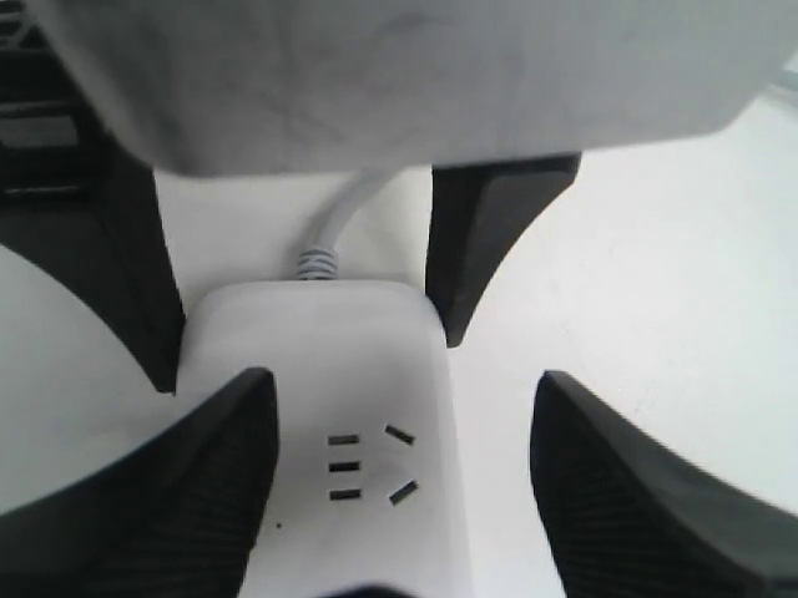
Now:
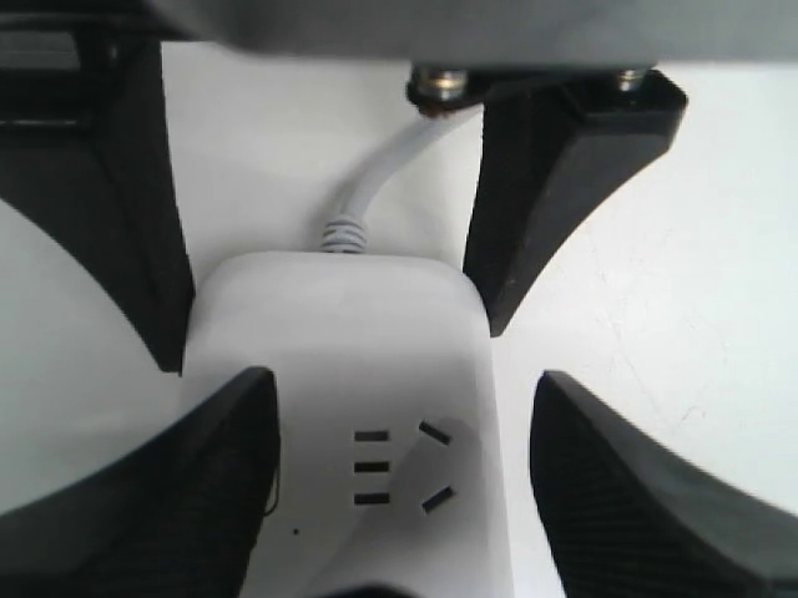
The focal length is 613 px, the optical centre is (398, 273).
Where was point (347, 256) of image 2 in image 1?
[319, 282]
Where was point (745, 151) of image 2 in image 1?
[682, 169]
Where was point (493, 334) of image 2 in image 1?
[450, 345]
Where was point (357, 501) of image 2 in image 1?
[332, 497]
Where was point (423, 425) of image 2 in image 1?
[388, 428]
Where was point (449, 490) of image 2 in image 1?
[413, 484]
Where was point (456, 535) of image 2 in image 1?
[421, 522]
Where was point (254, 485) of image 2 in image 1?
on the gripper
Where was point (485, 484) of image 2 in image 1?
[445, 477]
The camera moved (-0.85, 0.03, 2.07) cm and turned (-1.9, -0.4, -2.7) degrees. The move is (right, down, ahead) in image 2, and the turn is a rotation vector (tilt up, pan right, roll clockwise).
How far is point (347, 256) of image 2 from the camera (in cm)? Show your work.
Match in image 1: (319, 282)
Lens distortion: small
Corrected for the turn = (319, 282) rotated by (1.9, 0.4, 2.7) degrees = (323, 258)
Parallax in x = 323 − 347 = -24 px
Pixels from centre = 323 − 398 = -75 px
Depth = (focal length × move right − pixels from centre × move ahead) ÷ parallax = (613 × (-0.85) − (-75) × 2.07) ÷ (-24) = (-521.05 − (-155.25)) ÷ (-24) = -365.8 ÷ (-24) = 15.2 cm
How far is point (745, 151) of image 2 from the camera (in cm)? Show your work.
Match in image 1: (682, 169)
Lens distortion: small
Corrected for the turn = (682, 169) rotated by (1.9, 0.4, 2.7) degrees = (694, 161)
Parallax in x = 694 − 745 = -51 px
Pixels from centre = 694 − 398 = 296 px
Depth = (focal length × move right − pixels from centre × move ahead) ÷ parallax = (613 × (-0.85) − 296 × 2.07) ÷ (-51) = (-521.05 − 612.72) ÷ (-51) = -1133.77 ÷ (-51) = 22.2 cm
